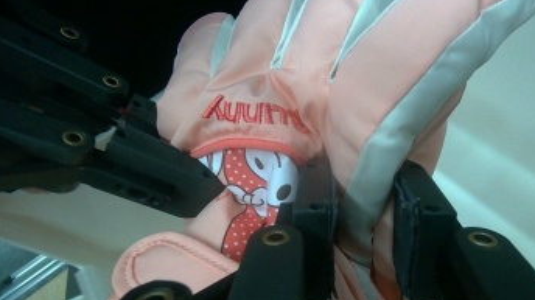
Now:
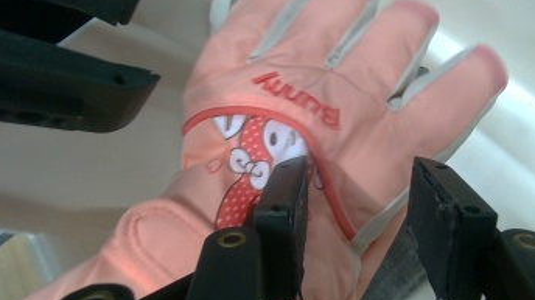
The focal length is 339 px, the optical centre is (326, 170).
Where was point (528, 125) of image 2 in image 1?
[494, 174]
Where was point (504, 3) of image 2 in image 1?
hidden
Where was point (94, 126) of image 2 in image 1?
moved
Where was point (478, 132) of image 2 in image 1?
[452, 182]
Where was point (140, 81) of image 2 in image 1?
moved
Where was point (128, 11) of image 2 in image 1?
moved
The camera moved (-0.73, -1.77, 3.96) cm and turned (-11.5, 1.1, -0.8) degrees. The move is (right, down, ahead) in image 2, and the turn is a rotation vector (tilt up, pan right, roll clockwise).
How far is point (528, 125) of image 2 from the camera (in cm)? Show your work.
Same point in image 1: (494, 174)
Lens distortion: small
With the camera's turn undone = (494, 174) rotated by (11.5, -1.1, 0.8) degrees = (489, 108)
Disparity in x = 489 - 528 = -39 px
Pixels from centre = 489 - 326 = 163 px
Depth = (focal length * move right - pixels from centre * move ahead) / disparity = (339 * (-0.73) - 163 * 3.96) / (-39) = (-247.47 - 645.48) / (-39) = -892.95 / (-39) = 22.9 cm
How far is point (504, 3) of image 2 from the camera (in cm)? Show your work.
Same point in image 1: hidden, so can't triangulate
Depth ≈ 20.0 cm
